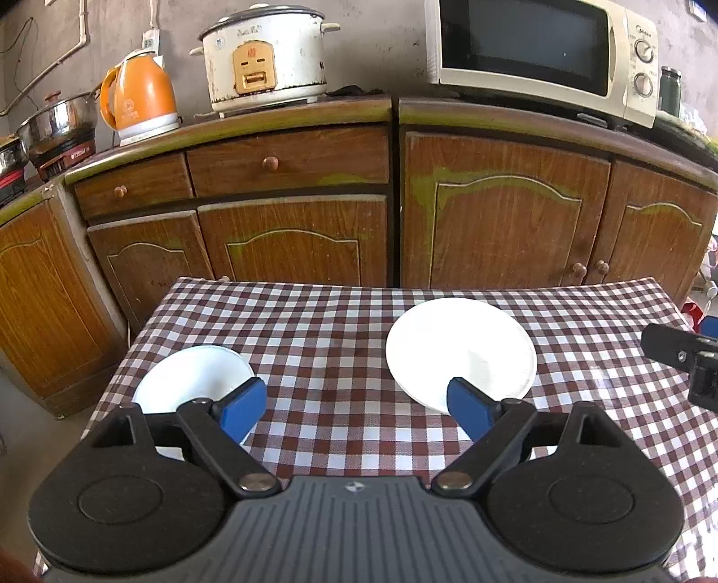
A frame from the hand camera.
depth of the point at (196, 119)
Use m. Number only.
0.709
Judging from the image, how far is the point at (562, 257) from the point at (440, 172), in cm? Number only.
28.1
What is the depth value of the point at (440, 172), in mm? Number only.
487
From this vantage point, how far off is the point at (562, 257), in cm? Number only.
53.4
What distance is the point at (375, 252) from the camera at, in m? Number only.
0.604
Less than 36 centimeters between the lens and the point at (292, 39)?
nope
